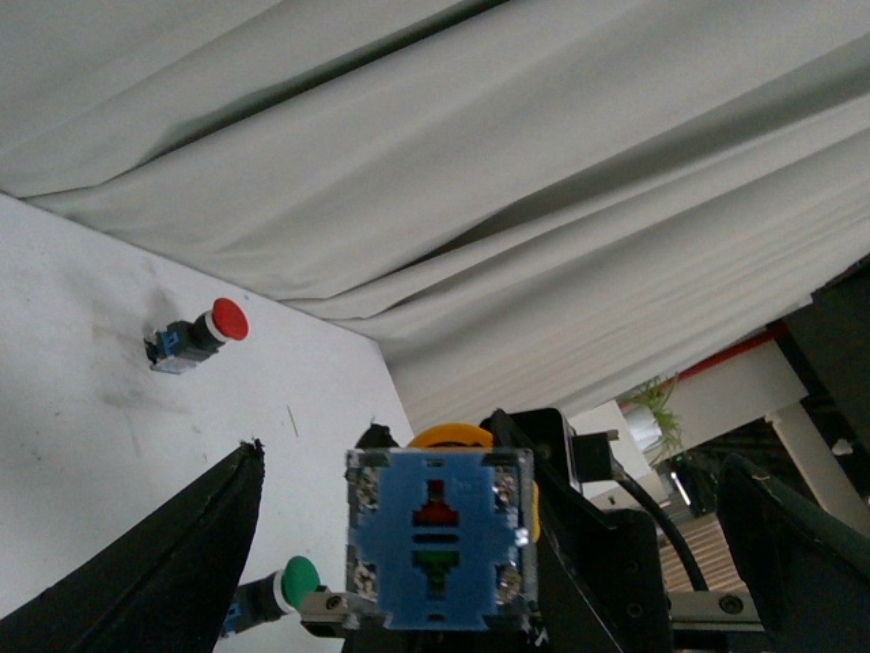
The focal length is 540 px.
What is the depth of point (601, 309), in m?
0.973
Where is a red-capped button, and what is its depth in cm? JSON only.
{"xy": [203, 328], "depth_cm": 42.9}
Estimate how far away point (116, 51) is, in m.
0.268
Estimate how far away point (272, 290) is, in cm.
65.5
